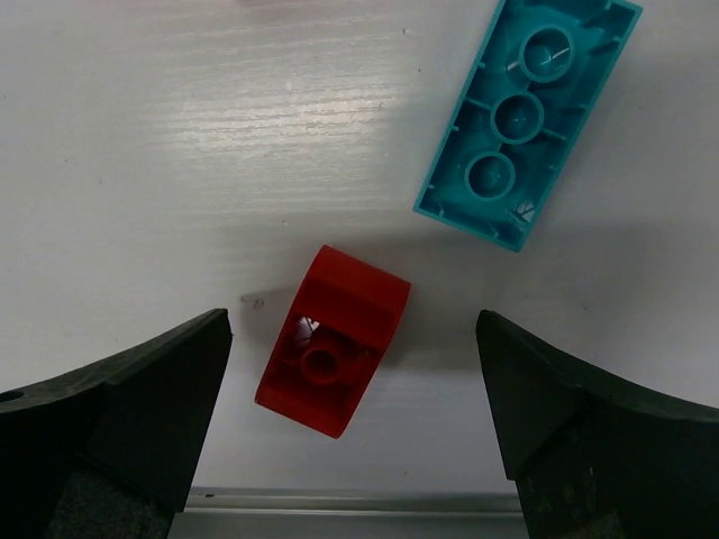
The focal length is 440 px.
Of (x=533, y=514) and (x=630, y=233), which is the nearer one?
(x=533, y=514)

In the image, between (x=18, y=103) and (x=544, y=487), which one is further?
(x=18, y=103)

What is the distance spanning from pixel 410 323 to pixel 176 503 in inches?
3.40

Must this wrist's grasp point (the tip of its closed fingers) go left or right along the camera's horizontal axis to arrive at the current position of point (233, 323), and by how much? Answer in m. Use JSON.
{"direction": "left", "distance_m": 0.044}

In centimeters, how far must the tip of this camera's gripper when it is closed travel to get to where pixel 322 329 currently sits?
1.3

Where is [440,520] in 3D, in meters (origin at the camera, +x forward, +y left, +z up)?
(0.182, -0.030, -0.106)

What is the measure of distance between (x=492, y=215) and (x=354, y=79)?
0.192 ft

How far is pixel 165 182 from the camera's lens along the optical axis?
0.15m

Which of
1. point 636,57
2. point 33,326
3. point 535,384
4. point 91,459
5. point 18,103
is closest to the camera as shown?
point 91,459

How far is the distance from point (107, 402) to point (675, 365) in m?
0.17

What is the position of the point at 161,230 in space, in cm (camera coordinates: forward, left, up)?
(15.4, 7.3, 1.2)

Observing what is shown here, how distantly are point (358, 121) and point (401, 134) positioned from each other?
0.01 metres

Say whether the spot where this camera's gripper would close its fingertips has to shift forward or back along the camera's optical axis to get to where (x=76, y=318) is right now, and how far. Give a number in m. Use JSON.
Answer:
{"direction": "forward", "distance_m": 0.019}

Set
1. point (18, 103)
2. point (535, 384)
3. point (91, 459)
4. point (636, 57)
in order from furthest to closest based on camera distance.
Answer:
point (18, 103) > point (636, 57) > point (535, 384) > point (91, 459)

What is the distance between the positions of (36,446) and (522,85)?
0.13 m

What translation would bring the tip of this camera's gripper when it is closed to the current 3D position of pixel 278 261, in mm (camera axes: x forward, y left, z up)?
(3, 26, 21)

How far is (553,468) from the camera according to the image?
8.8 cm

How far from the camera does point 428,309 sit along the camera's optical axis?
0.15m

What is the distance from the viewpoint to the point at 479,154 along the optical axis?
117mm

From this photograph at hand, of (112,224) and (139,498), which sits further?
(112,224)

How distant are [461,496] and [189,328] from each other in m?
0.13

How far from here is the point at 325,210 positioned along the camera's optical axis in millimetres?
145

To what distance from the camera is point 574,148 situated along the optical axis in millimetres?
132

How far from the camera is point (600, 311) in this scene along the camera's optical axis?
14.5 centimetres

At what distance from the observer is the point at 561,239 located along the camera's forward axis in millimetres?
139

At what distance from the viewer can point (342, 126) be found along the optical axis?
13.7cm

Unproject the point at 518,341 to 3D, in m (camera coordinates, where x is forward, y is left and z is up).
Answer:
(0.113, -0.038, -0.019)
